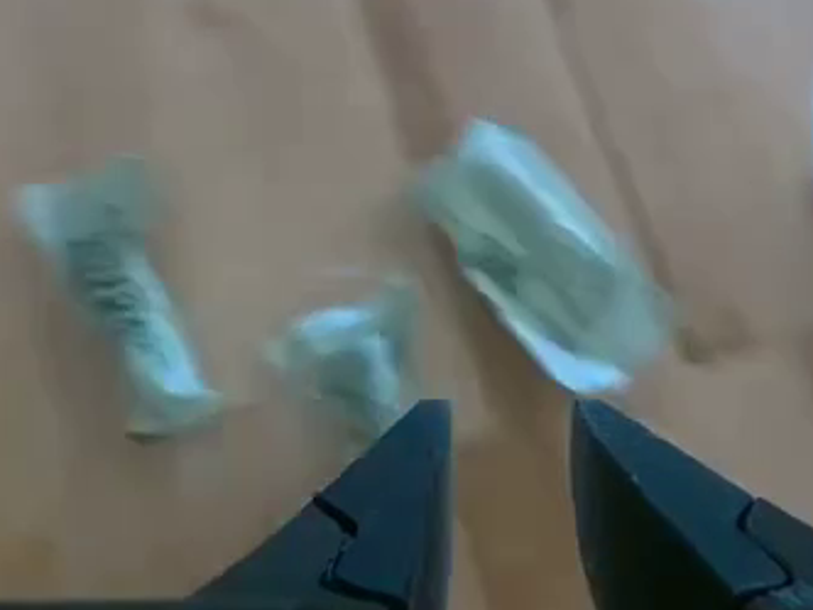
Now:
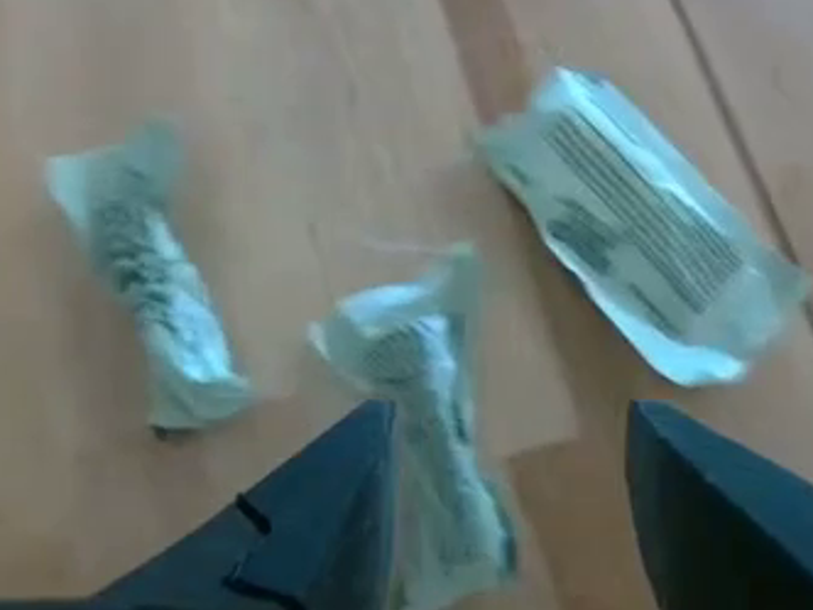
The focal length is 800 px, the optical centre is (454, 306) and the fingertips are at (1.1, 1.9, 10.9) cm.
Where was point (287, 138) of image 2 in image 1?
[237, 171]
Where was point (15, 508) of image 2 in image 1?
[7, 508]
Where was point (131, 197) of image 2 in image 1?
[107, 230]
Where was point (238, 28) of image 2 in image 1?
[187, 64]
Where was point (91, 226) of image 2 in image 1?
[67, 255]
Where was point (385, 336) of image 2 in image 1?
[337, 354]
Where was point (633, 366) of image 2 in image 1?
[537, 376]
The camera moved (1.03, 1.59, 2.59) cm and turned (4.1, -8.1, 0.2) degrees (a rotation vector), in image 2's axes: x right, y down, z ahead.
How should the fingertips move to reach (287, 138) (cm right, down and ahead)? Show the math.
In image 1: (237, 171)
Lens distortion: small
With the camera's turn undone = (237, 171) rotated by (-4.1, 8.1, -0.2) degrees = (356, 233)
Parallax in y = 233 - 138 = 95 px
Pixels from centre = 233 - 306 = -73 px
Depth = (focal length * move down - pixels from centre * move ahead) / parallax = (800 * 1.59 - (-73) * 2.59) / 95 = (1272 - (-189.07)) / 95 = 1461.07 / 95 = 15.4 cm
Right of the camera = (x - centre x) * depth / focal length = (287 - 454) * 15.4 / 800 = -3.2 cm
Down from the camera = (y - centre y) * depth / focal length = (138 - 306) * 15.4 / 800 = -3.2 cm
Offset = (right, down, depth) - fingertips = (-3.2, -3.2, 15.4) - (1.1, 1.9, 10.9) = (-4.3, -5.1, 4.5) cm
If I closed now, would that point be between the fingertips? no
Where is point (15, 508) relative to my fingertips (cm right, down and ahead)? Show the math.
In image 1: (7, 508)
Lens distortion: small
With the camera's turn undone = (7, 508) rotated by (-4.1, 8.1, -0.2) degrees = (139, 556)
Parallax in x = 139 - 15 = 124 px
Pixels from centre = 139 - 454 = -315 px
Depth = (focal length * move right - pixels from centre * move ahead) / parallax = (800 * 1.03 - (-315) * 2.59) / 124 = (824 - (-815.85)) / 124 = 1639.85 / 124 = 13.2 cm
Right of the camera = (x - centre x) * depth / focal length = (15 - 454) * 13.2 / 800 = -7.2 cm
Down from the camera = (y - centre y) * depth / focal length = (508 - 306) * 13.2 / 800 = 3.3 cm
Offset = (right, down, depth) - fingertips = (-7.2, 3.3, 13.2) - (1.1, 1.9, 10.9) = (-8.3, 1.4, 2.3) cm
If I closed now, would that point be between the fingertips? no
